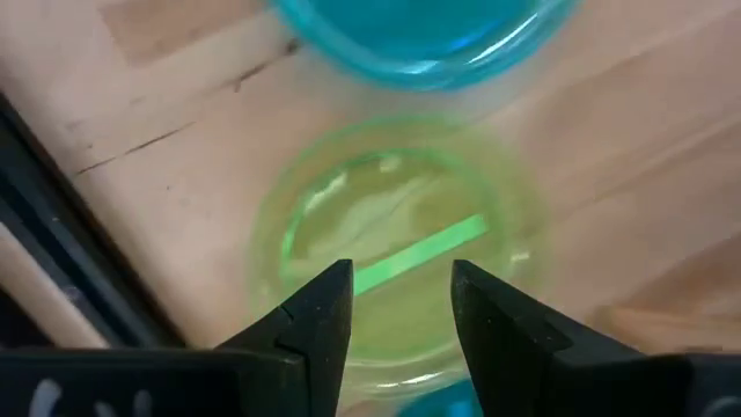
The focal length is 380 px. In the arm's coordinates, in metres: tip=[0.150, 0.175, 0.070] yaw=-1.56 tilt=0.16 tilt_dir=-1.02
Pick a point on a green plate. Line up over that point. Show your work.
Green plate: at (394, 242)
Spot straight below the gripper: (370, 207)
Gap right in the picture ≈ 0.013 m
Gap up in the picture ≈ -0.020 m
Picture right, in the arm's axes = (cos(yaw), sin(yaw)) = (cos(-1.56), sin(-1.56)) = (0.011, -1.000)
Picture up, in the arm's axes = (-sin(yaw), cos(yaw)) = (1.000, 0.011)
Move = gap right × picture right + gap up × picture up = 0.013 × (0.011, -1.000) + (-0.020) × (1.000, 0.011) = (-0.020, -0.013) m
New position = tip + move = (0.150, 0.175) + (-0.020, -0.013) = (0.130, 0.162) m
Distance to move = √((-0.020)² + (-0.013)²) = 0.024 m
Lined up before the move (within 0.02 m)? 0.024 ≥ 0.02, so no
